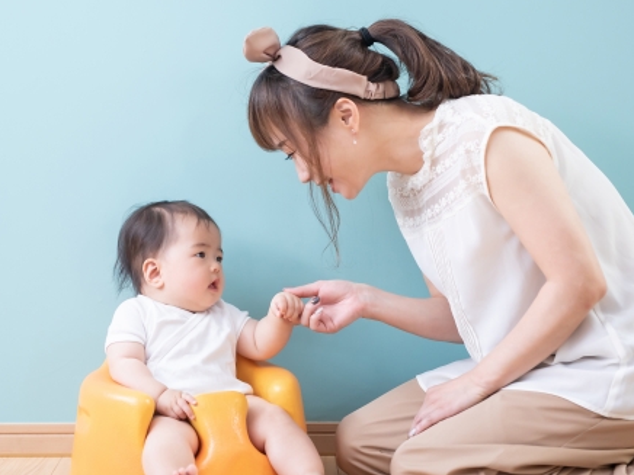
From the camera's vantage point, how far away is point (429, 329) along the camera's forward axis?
4.85 ft

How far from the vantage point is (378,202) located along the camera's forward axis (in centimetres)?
157

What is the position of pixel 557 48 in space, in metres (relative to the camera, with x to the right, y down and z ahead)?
(0.44, -0.35, 1.55)

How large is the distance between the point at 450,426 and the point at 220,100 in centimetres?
72

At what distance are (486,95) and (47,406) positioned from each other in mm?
998

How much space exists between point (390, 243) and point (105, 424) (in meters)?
0.64

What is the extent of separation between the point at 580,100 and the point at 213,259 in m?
0.74

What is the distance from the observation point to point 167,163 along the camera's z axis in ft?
5.05

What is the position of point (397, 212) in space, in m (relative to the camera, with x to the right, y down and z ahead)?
(0.14, -0.04, 1.42)

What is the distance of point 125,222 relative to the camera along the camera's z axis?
1.46 metres

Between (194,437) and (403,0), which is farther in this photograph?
(403,0)

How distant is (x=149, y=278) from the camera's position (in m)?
1.44

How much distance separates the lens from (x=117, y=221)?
5.06ft

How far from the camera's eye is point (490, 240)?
4.14 feet

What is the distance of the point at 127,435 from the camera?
123cm

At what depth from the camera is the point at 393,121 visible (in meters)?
1.28

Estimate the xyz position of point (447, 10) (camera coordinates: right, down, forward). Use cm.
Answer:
(24, -42, 153)

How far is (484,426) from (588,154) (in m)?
0.61

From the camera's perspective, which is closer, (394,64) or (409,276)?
(394,64)

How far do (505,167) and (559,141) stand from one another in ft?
0.48

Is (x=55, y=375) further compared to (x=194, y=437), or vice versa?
(x=55, y=375)
